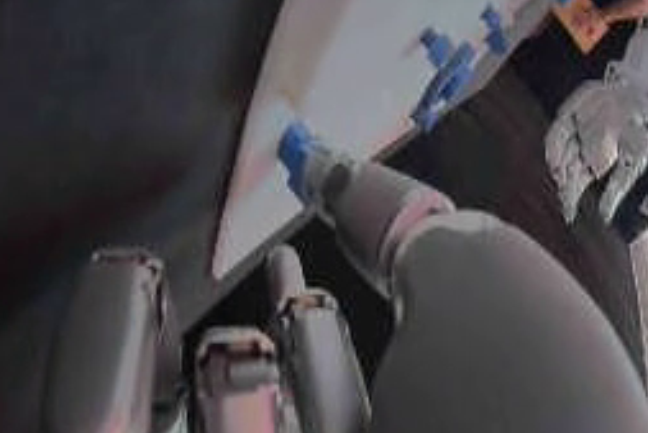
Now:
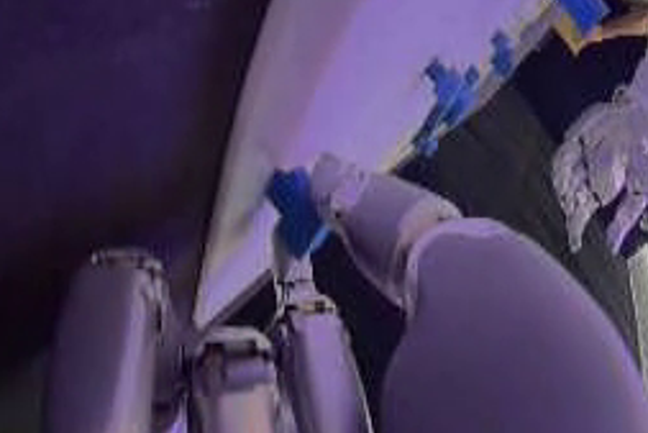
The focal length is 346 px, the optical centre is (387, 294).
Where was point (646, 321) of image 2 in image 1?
out of view
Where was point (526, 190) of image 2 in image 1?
[526, 174]
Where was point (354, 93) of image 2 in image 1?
[359, 52]
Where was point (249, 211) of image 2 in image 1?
[266, 161]
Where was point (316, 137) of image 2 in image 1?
[327, 88]
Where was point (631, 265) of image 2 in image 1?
[633, 249]
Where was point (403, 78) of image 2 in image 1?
[401, 46]
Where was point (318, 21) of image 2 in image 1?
out of view
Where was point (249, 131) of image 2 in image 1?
[271, 83]
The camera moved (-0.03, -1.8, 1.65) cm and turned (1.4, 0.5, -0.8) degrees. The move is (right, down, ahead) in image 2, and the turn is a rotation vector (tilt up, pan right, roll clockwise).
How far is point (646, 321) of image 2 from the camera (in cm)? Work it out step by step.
In image 1: out of view, so can't triangulate
Estimated depth: about 213.2 cm
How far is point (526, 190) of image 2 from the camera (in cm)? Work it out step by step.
In image 1: (526, 174)
Lens distortion: too large to triangulate
Estimated depth: about 162.6 cm
